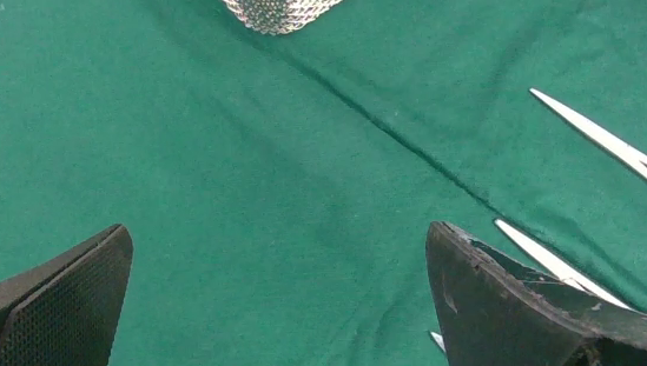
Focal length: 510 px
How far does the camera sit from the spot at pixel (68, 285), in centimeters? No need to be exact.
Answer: 10 centimeters
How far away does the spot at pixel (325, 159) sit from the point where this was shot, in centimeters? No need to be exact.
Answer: 28 centimeters
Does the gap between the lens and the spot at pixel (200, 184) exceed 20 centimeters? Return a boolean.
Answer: True
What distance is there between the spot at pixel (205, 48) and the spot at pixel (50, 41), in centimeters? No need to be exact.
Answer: 10 centimeters
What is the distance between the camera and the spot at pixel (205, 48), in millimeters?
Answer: 289 millimeters
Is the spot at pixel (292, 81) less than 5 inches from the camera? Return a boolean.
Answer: False
